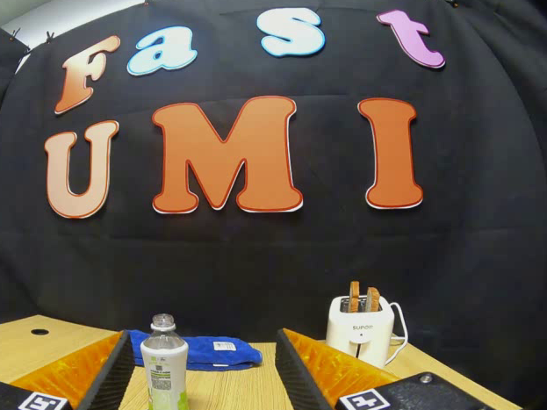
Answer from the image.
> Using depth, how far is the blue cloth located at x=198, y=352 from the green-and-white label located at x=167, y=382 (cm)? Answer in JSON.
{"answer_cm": 27.4}
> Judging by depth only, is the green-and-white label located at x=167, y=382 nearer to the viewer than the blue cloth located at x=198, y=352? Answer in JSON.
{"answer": true}
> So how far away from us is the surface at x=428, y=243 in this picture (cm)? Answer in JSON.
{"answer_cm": 56.0}
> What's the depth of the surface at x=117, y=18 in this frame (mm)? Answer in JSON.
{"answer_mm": 735}
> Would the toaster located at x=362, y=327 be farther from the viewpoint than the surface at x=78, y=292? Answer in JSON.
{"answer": false}
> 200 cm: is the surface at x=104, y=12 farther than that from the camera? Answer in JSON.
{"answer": false}
